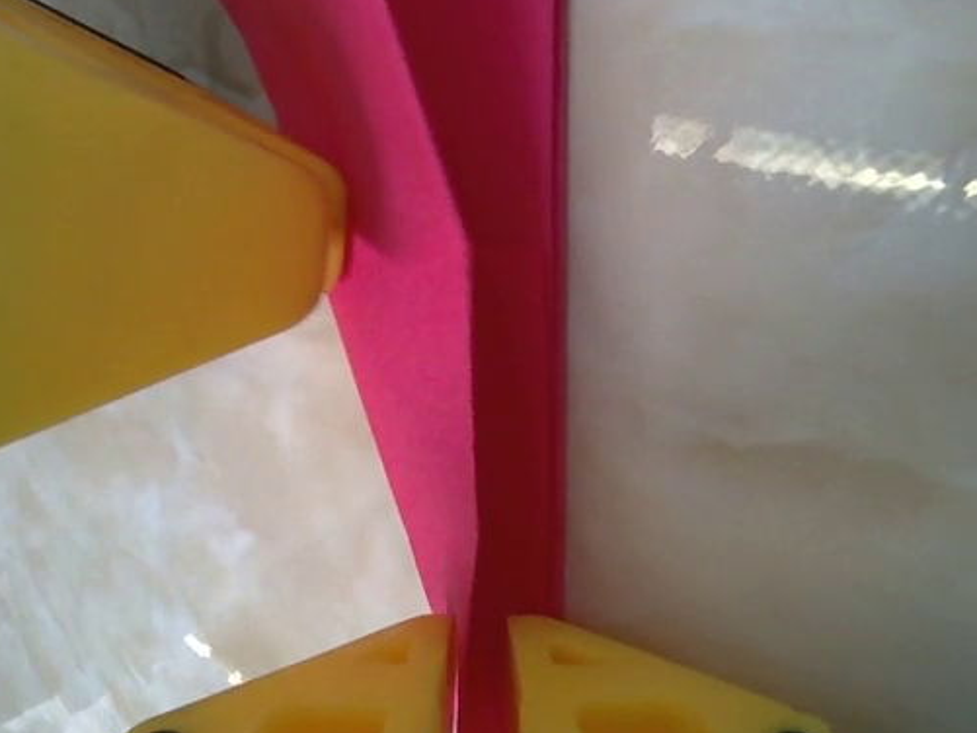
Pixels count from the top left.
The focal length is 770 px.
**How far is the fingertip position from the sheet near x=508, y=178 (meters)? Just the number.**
0.056

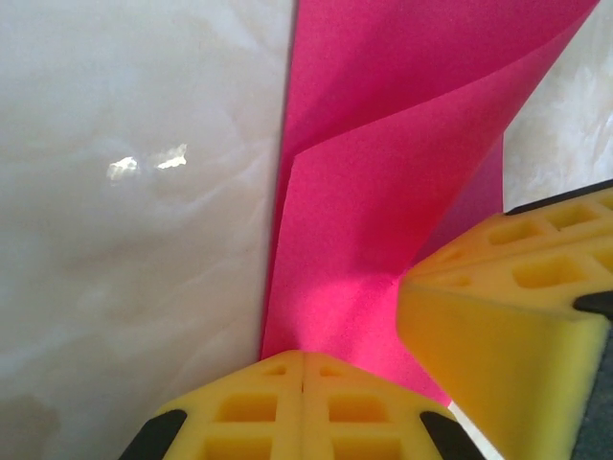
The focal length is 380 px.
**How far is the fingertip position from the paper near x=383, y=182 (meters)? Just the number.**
0.053

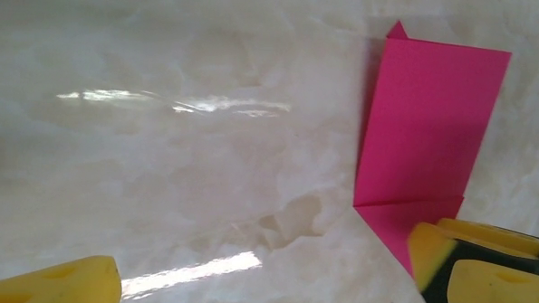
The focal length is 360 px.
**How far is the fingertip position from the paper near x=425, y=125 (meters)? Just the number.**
0.157

